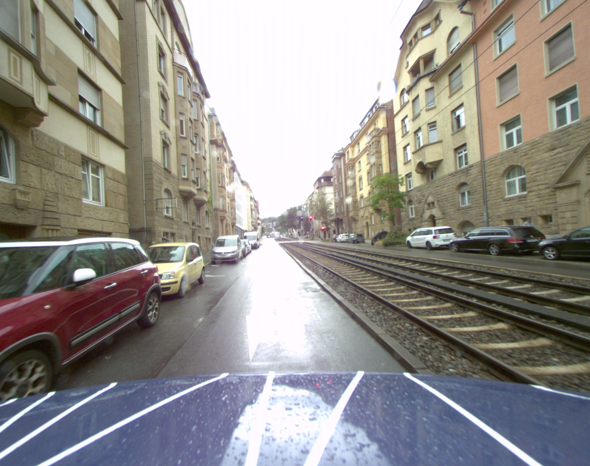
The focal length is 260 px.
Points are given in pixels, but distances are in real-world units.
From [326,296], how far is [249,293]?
2365 millimetres

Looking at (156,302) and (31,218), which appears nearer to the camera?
(156,302)

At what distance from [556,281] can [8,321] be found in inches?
433

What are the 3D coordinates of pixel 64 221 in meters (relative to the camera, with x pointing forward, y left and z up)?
(8.07, 7.69, 0.39)

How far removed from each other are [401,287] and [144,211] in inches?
552

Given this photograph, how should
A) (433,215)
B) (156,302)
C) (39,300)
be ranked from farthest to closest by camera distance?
(433,215)
(156,302)
(39,300)

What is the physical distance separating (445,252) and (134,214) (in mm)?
20032

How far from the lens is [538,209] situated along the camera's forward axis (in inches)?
683

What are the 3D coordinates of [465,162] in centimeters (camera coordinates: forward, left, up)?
(2345, -1392, 581)

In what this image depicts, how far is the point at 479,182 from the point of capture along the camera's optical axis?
21.7 m

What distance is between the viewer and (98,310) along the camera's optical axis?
312 cm

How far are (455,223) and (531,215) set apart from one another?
22.2 ft

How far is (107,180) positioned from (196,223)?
12.6 m

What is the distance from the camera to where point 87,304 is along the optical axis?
2.95m

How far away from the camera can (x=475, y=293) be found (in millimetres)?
7304

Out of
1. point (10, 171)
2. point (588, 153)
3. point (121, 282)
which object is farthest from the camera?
point (588, 153)

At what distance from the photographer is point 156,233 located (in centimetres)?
1500

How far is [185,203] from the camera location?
834 inches

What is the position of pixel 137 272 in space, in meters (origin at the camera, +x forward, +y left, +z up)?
(4.42, 2.82, -0.70)

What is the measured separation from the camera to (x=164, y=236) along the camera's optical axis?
1681cm

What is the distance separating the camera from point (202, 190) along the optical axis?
23.6 meters

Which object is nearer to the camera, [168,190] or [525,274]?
[525,274]

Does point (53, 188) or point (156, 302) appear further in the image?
point (53, 188)
